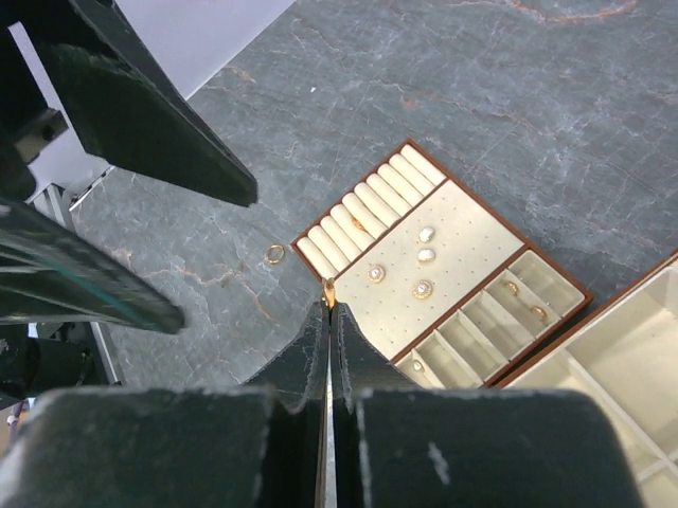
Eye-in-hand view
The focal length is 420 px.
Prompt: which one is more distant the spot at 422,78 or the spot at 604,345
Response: The spot at 422,78.

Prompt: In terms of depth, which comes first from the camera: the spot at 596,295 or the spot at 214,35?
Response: The spot at 596,295.

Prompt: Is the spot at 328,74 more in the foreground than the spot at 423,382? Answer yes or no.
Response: No.

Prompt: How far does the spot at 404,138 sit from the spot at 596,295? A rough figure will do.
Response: 23 cm.

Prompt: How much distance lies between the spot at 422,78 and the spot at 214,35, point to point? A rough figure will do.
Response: 34 cm.

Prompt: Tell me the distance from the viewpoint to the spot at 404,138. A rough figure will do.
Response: 43 cm.

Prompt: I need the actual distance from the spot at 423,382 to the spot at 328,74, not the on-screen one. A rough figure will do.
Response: 37 cm.

